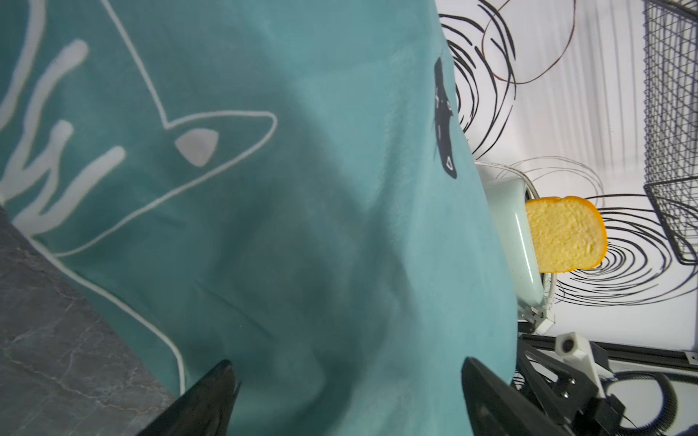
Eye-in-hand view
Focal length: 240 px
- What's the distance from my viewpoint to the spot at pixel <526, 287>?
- Roughly 36 centimeters.
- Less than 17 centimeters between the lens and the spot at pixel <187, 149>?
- yes
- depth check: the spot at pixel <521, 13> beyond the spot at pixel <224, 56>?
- yes
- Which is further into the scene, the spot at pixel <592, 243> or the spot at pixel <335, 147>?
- The spot at pixel <592, 243> is further away.
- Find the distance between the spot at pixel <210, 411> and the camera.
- Roughly 8 centimeters from the viewpoint.
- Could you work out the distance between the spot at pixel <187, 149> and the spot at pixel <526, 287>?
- approx 44 centimeters
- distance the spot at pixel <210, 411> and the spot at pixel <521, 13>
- About 51 centimeters.
